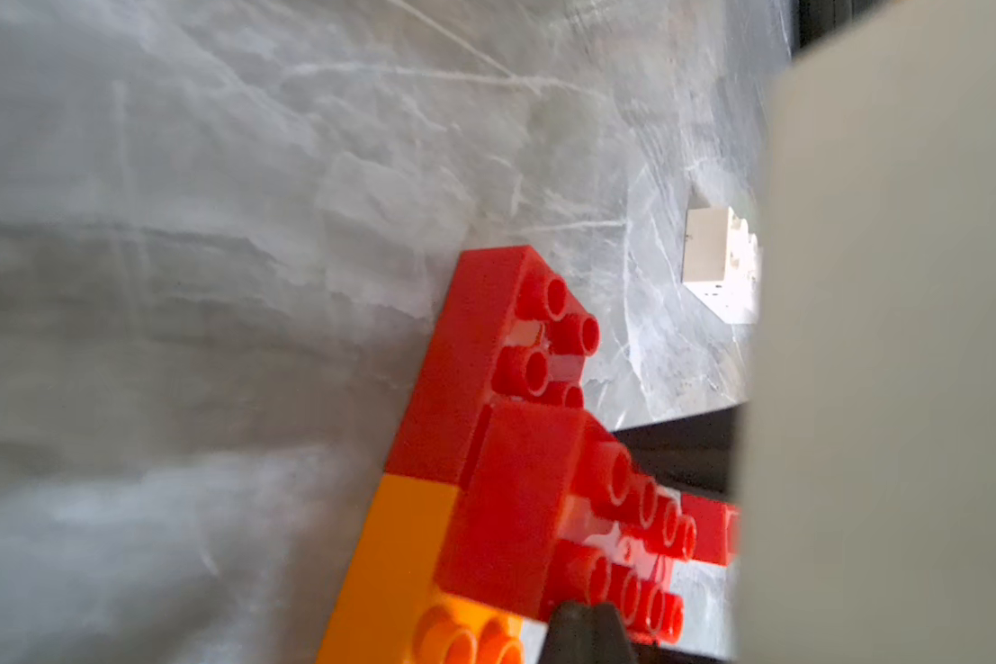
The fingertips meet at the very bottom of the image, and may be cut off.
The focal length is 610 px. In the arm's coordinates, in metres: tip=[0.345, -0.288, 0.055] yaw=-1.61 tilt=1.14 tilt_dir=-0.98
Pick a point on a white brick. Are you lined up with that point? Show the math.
White brick: pixel (714, 263)
Going straight down, the gripper lands at: (473, 614)
Offset right in the image ≈ 0.160 m
Offset up in the image ≈ 0.079 m
Image right, in the arm's axes = (cos(yaw), sin(yaw)) = (cos(-1.61), sin(-1.61)) = (-0.039, -0.999)
Image up, in the arm's axes = (-sin(yaw), cos(yaw)) = (0.999, -0.039)
Move = offset right × image right + offset up × image up = 0.160 × (-0.039, -0.999) + 0.079 × (0.999, -0.039) = (0.073, -0.163) m
New position = tip + move = (0.345, -0.288) + (0.073, -0.163) = (0.418, -0.451) m
Distance to move = √(0.073² + (-0.163)²) = 0.179 m
Lined up (within 0.02 m)? 0.179 ≥ 0.02, so no
